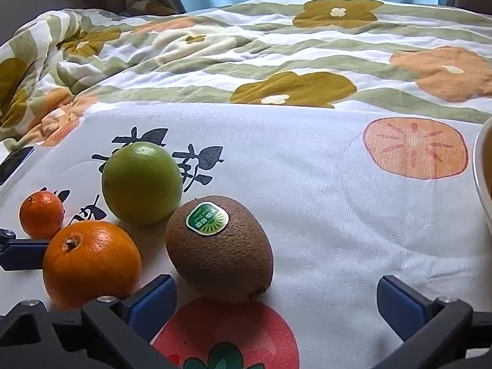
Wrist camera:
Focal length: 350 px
Determine the physical width of the kiwi at (228, 264).
(1) 73 millimetres
(2) 47 millimetres
Answer:
2
How much distance separates the camera from the kiwi at (228, 264)?
(1) 160 millimetres
(2) 234 millimetres
(3) 343 millimetres
Answer:
1
